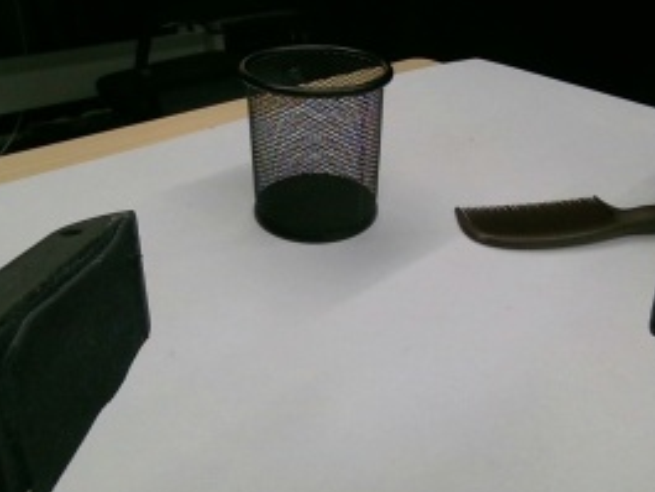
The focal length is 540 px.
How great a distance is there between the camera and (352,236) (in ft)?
1.123

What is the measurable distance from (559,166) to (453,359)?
9.77 inches

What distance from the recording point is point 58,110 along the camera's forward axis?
1905mm

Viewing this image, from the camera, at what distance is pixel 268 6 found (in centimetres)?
113.6

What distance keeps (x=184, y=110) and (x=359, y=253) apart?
2.937ft

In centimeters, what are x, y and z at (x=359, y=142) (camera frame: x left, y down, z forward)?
(-1.9, -6.0, 30.7)

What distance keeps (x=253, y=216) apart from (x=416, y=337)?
0.486 feet

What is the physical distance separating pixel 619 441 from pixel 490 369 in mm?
61

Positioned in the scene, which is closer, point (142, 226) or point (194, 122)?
point (142, 226)

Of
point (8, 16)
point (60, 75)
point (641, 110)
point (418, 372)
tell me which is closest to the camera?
point (418, 372)

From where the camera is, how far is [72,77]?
4.996ft

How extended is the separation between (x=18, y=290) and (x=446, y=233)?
302mm

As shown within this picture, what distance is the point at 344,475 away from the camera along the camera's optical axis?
0.208m

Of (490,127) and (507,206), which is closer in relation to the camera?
(507,206)

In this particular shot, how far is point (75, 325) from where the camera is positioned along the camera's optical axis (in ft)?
0.243

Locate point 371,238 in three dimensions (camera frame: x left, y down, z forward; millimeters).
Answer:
(-29, -5, 341)

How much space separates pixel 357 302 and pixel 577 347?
11.5cm

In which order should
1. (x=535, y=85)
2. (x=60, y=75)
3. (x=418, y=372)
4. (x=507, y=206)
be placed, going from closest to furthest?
(x=418, y=372), (x=507, y=206), (x=535, y=85), (x=60, y=75)

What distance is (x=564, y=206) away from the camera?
363mm

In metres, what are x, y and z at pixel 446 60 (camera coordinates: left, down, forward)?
(-0.351, -0.546, 1.543)

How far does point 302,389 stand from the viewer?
243 mm

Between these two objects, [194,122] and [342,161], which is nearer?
[342,161]

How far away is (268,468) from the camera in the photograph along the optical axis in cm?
21.1
